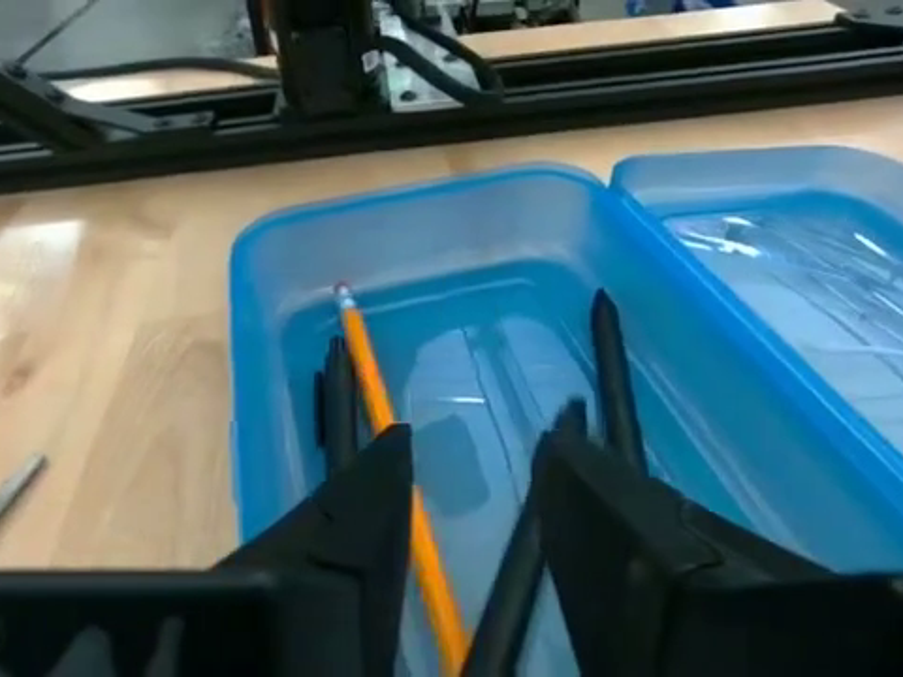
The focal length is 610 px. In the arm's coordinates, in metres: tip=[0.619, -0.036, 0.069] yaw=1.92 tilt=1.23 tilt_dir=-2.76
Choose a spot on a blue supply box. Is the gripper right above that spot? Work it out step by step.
Blue supply box: at (798, 269)
Where the gripper would land: (478, 598)
Error right in the image ≈ 0.135 m
Error up in the image ≈ 0.128 m
Image right, in the arm's axes = (cos(yaw), sin(yaw)) = (cos(1.92), sin(1.92)) = (-0.342, 0.940)
Image up, in the arm's axes = (-sin(yaw), cos(yaw)) = (-0.940, -0.342)
Move = error right × image right + error up × image up = 0.135 × (-0.342, 0.940) + 0.128 × (-0.940, -0.342) = (-0.166, 0.083) m
Target = tip + move = (0.619, -0.036) + (-0.166, 0.083) = (0.453, 0.047) m
Length of the move = √((-0.166)² + 0.083²) = 0.186 m
Lined up (within 0.02 m)? 0.186 ≥ 0.02, so no
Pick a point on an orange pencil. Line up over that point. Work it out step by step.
Orange pencil: at (427, 557)
Where the gripper would land: (478, 598)
Error right in the image ≈ -0.012 m
Error up in the image ≈ 0.012 m
Image right, in the arm's axes = (cos(yaw), sin(yaw)) = (cos(1.92), sin(1.92)) = (-0.342, 0.940)
Image up, in the arm's axes = (-sin(yaw), cos(yaw)) = (-0.940, -0.342)
Move = error right × image right + error up × image up = -0.012 × (-0.342, 0.940) + 0.012 × (-0.940, -0.342) = (-0.007, -0.015) m
Target = tip + move = (0.619, -0.036) + (-0.007, -0.015) = (0.612, -0.051) m
Length of the move = √((-0.007)² + (-0.015)²) = 0.017 m
Lined up already (within 0.02 m)? 0.017 < 0.02, so yes
